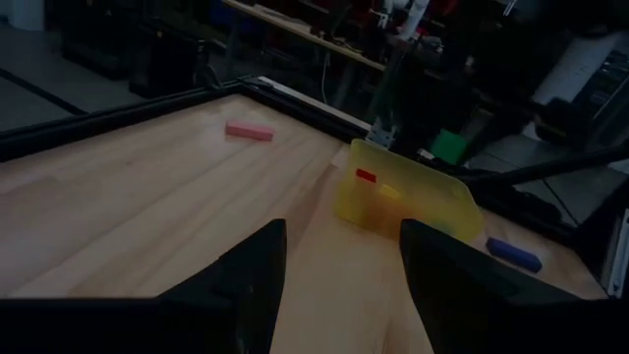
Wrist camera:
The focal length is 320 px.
[INFO] jaw tip to the translucent yellow bin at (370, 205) distance (mm): 292
[INFO] the red block at (243, 129) L-R distance from jaws (mm): 128 left
[INFO] fingertip approach distance the red block at (243, 129) (mm): 405
